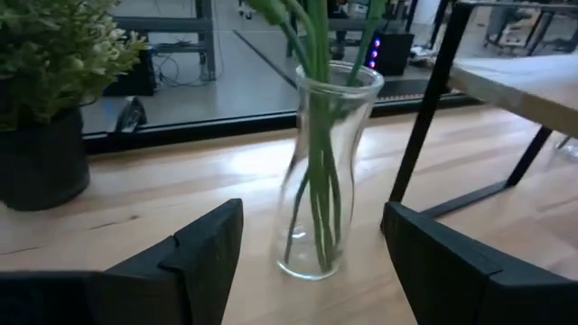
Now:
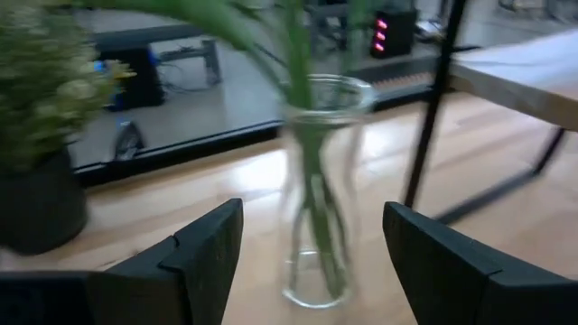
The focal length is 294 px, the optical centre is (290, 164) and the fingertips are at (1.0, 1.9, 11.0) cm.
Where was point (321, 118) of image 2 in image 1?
[336, 91]
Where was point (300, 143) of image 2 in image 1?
[311, 114]
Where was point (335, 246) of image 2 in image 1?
[331, 225]
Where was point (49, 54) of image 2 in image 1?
[83, 15]
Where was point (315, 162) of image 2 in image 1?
[323, 135]
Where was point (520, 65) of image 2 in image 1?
[506, 73]
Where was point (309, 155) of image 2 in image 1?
[318, 128]
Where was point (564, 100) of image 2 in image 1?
[542, 101]
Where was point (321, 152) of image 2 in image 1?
[330, 127]
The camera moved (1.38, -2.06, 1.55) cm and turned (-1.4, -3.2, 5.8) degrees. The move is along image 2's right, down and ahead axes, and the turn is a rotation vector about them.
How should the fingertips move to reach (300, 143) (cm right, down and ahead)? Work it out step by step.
Same point in image 1: (311, 114)
Lens distortion: small
With the camera's turn undone = (311, 114) rotated by (1.4, 3.2, -5.8) degrees = (322, 104)
Parallax in y = 104 - 143 = -39 px
Pixels from centre = 104 - 164 = -60 px
Depth = (focal length * move down - pixels from centre * move ahead) / parallax = (294 * (-2.06) - (-60) * 1.55) / (-39) = (-605.64 - (-93)) / (-39) = -512.64 / (-39) = 13.1 cm
Right of the camera = (x - centre x) * depth / focal length = (300 - 290) * 13.1 / 294 = 0.4 cm
Down from the camera = (y - centre y) * depth / focal length = (143 - 164) * 13.1 / 294 = -0.9 cm
From the fingertips = (right, down, depth) - fingertips = (0.4, -0.9, 13.1) - (1.0, 1.9, 11.0) = (-0.6, -2.8, 2.1) cm
Between the fingers? no
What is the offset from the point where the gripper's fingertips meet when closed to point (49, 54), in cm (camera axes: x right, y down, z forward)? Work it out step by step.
Same point in image 1: (83, 15)
Lens distortion: small
With the camera's turn undone = (83, 15) rotated by (1.4, 3.2, -5.8) degrees = (91, 32)
Parallax in x = 91 - 49 = 42 px
Pixels from centre = 91 - 290 = -199 px
Depth = (focal length * move right - pixels from centre * move ahead) / parallax = (294 * 1.38 - (-199) * 1.55) / 42 = (405.72 - (-308.45)) / 42 = 714.17 / 42 = 17.0 cm
Right of the camera ≈ -14.2 cm
Down from the camera ≈ -6.5 cm
From the fingertips = (right, down, depth) - fingertips = (-14.2, -6.5, 17.0) - (1.0, 1.9, 11.0) = (-15.2, -8.4, 6.0) cm
Between the fingers? no
